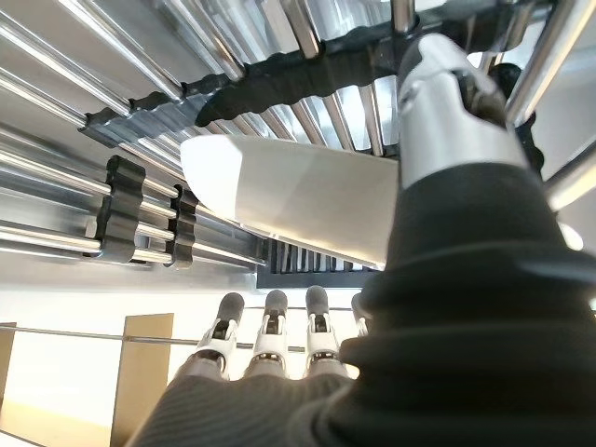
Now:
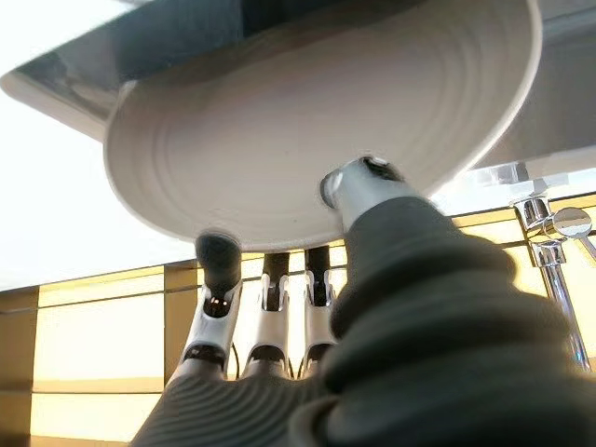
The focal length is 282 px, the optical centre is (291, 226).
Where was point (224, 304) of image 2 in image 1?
on the gripper
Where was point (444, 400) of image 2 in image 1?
on the gripper
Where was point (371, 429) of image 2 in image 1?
on the gripper
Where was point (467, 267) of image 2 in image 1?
on the gripper
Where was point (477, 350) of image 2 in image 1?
on the gripper
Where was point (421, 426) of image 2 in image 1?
on the gripper
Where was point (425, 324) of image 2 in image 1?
on the gripper
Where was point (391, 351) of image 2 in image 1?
on the gripper
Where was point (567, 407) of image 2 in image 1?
on the gripper
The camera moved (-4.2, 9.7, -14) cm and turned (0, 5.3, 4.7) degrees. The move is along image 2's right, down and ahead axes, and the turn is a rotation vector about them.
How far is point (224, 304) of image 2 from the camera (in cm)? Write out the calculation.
In image 1: it moves with the camera, so can't triangulate
Estimated depth ≈ 10.6 cm
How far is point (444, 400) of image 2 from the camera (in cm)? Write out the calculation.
In image 1: it moves with the camera, so can't triangulate
Estimated depth ≈ 4.1 cm
